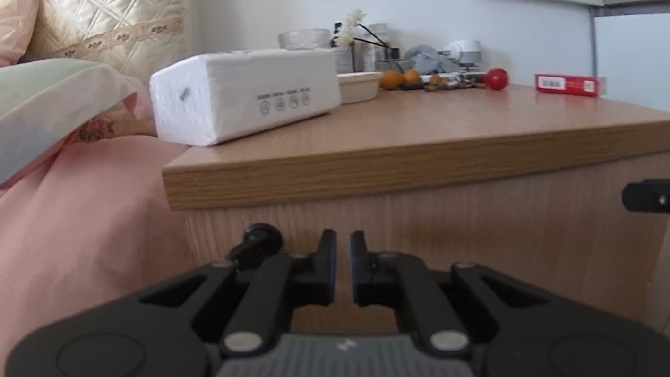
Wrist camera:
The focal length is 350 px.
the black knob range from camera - 18.3 cm
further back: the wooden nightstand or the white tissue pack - the white tissue pack
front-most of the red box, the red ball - the red box
